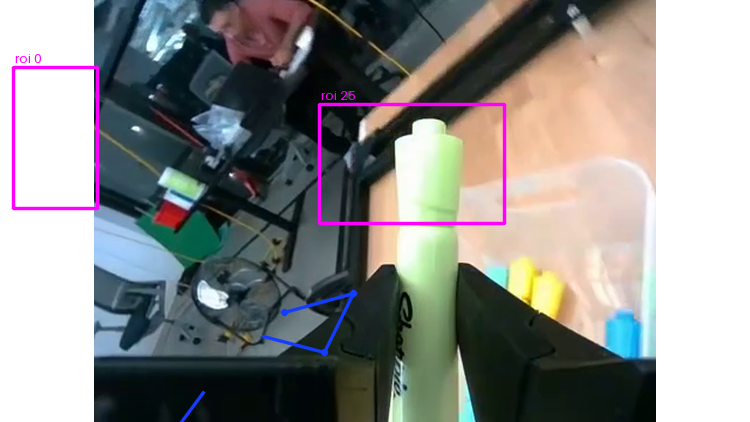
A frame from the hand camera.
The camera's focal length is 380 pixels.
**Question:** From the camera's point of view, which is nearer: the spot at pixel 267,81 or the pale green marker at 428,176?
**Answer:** pale green marker at 428,176

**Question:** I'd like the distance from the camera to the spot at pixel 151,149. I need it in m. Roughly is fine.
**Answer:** 3.93

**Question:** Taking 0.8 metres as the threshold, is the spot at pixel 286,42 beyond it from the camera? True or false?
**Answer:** True

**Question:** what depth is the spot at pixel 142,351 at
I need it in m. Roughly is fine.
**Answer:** 3.68

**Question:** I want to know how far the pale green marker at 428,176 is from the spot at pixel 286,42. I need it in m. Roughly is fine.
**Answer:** 2.16

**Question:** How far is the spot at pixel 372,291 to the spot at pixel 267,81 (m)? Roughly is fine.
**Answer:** 1.96

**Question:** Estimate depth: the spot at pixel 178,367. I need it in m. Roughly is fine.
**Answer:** 0.04

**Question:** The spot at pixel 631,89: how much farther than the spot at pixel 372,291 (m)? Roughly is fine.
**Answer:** 0.19

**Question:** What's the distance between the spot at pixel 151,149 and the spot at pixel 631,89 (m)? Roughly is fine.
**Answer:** 4.43

